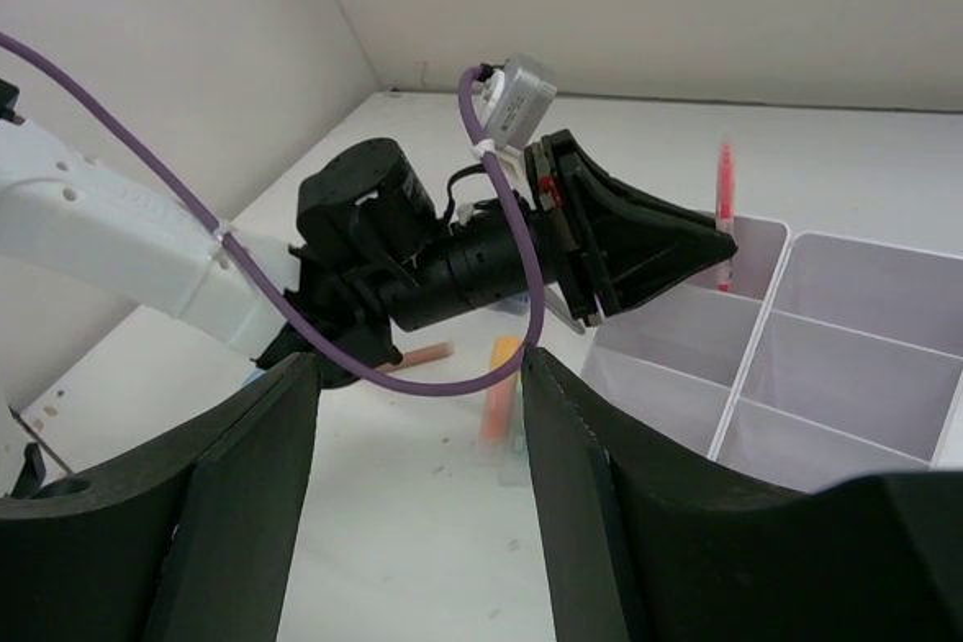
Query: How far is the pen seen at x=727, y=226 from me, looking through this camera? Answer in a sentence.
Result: From the lens, the pen seen at x=727, y=226 is about 37.8 cm away.
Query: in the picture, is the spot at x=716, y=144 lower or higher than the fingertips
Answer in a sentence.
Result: In the picture, the spot at x=716, y=144 appears higher than the fingertips.
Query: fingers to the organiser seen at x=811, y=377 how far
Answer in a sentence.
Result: From the end effector fingertips to the organiser it is 32.8 cm.
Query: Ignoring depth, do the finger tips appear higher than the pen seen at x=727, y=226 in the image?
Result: No.
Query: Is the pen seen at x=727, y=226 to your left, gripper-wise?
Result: no
